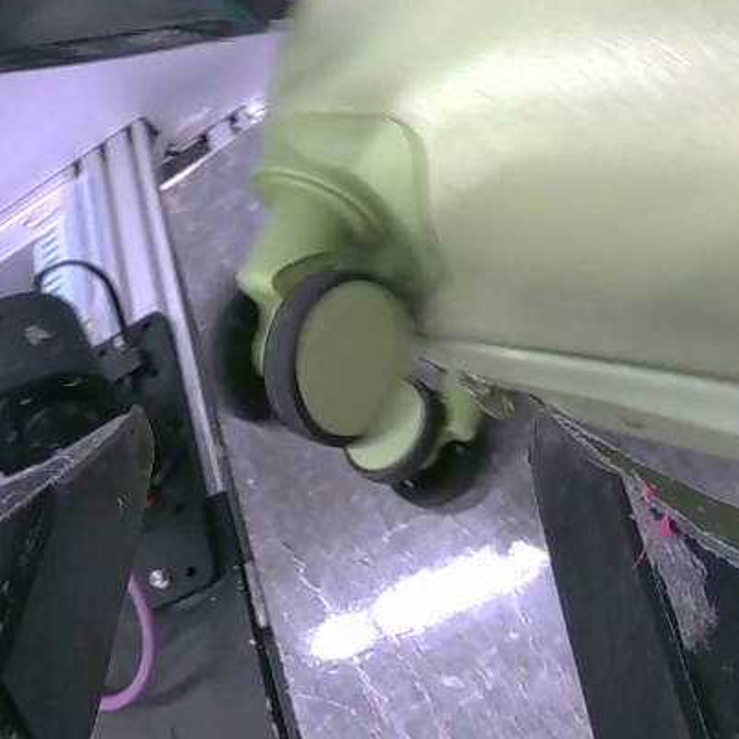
1. Splitting the picture with one vertical line so the black wheel located at (339, 335) and the luggage located at (603, 157) land on different sides, which side gets the luggage located at (603, 157): right or left?
Options: left | right
right
2. In a copy of this image mirrored top-to-bottom, is the luggage located at (603, 157) to the right or left of the black wheel located at (339, 335)?
Options: right | left
right
